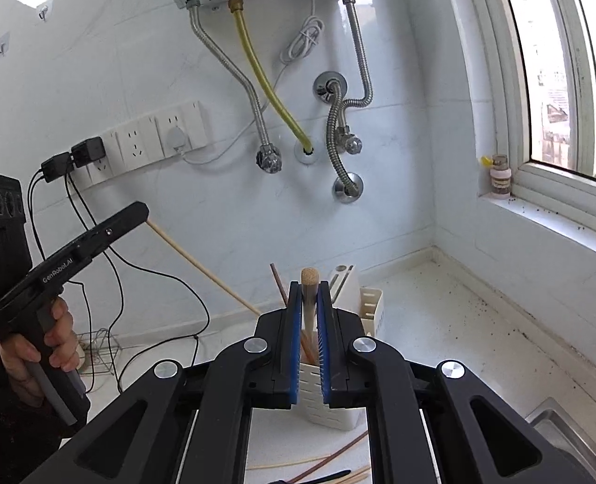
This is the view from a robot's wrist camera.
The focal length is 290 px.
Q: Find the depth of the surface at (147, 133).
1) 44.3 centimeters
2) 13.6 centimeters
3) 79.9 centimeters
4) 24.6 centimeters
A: 1) 44.3 centimeters
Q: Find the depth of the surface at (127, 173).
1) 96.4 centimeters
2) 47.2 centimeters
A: 2) 47.2 centimeters
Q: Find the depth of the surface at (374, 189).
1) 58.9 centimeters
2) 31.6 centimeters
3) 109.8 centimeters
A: 1) 58.9 centimeters
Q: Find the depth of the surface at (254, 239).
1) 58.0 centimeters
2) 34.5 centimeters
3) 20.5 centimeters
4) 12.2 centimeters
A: 1) 58.0 centimeters
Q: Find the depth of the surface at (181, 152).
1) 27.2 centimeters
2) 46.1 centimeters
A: 2) 46.1 centimeters
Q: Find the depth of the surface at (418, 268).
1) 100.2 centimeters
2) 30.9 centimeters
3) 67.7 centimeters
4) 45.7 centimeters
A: 3) 67.7 centimeters
